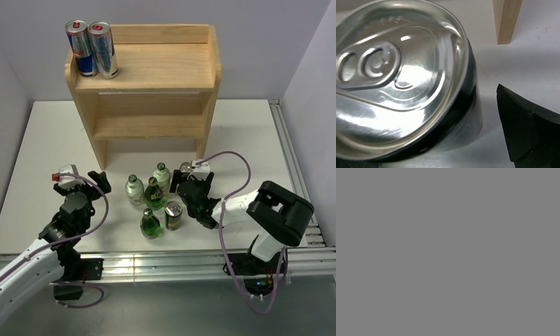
1. What distance is the silver lid at pixel column 394, row 75 from the robot's fingertips? Tell me briefly.
I'd put it at 9.8 cm.
